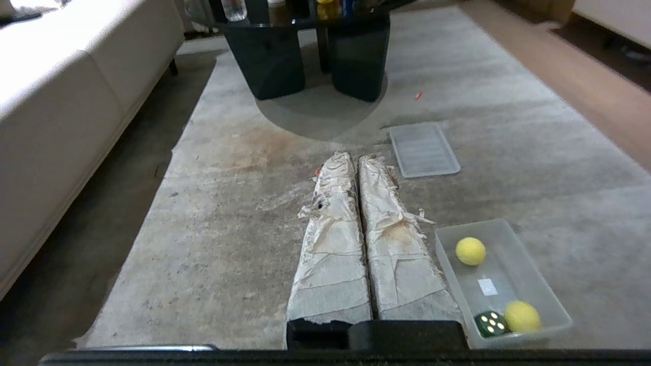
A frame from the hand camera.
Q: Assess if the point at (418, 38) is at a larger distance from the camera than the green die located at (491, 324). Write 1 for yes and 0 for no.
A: 1
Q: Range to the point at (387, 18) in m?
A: 1.129
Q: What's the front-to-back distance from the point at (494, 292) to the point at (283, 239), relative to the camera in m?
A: 0.180
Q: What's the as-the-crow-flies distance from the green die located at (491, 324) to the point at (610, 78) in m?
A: 1.354
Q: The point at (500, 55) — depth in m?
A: 1.612
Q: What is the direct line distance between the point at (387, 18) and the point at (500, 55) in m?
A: 0.818
